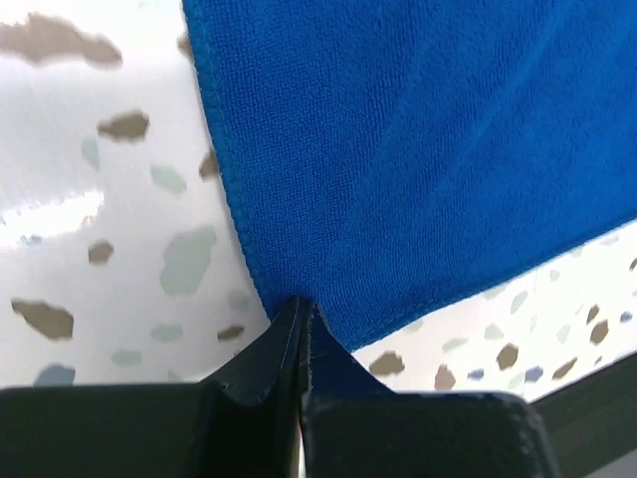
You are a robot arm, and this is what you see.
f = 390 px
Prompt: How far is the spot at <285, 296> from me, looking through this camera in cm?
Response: 14.6

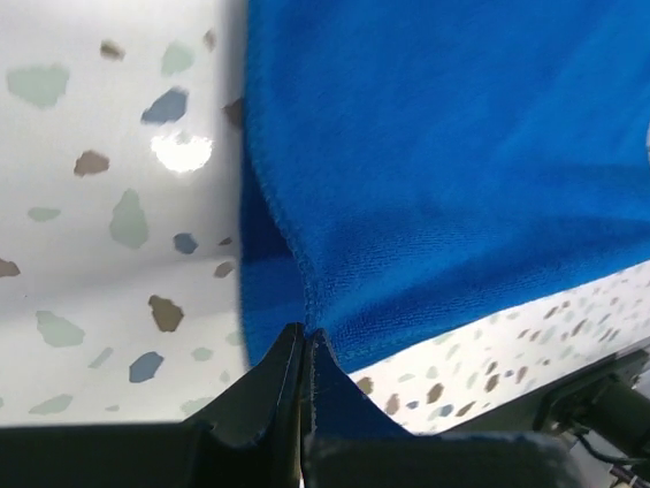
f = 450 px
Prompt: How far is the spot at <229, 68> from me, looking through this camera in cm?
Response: 15.0

